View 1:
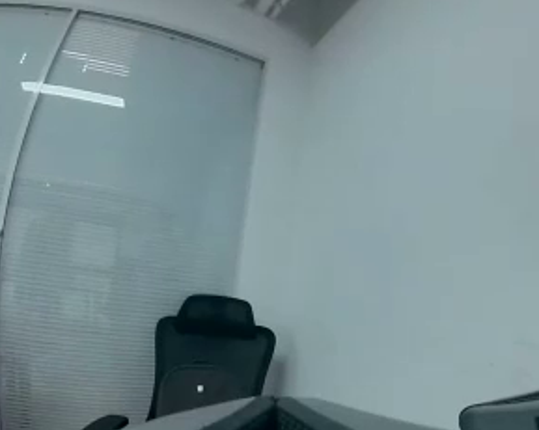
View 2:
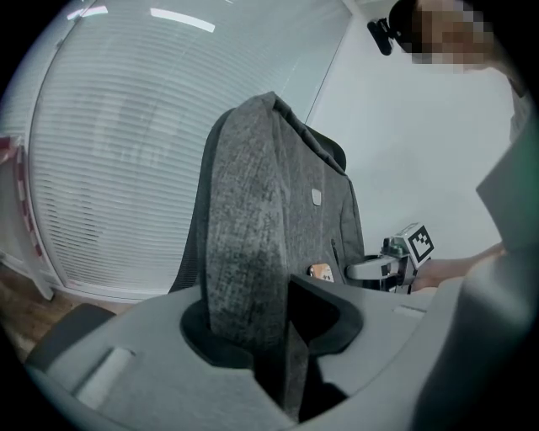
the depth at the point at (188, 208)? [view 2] 404 mm
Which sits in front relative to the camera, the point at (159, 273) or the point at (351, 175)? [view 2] the point at (159, 273)
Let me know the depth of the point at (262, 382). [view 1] 1045 mm
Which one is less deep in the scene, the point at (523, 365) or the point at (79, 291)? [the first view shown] the point at (523, 365)
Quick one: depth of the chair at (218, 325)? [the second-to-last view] 1155 mm
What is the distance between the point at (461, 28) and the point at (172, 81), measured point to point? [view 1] 1296 mm
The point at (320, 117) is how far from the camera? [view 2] 505 mm
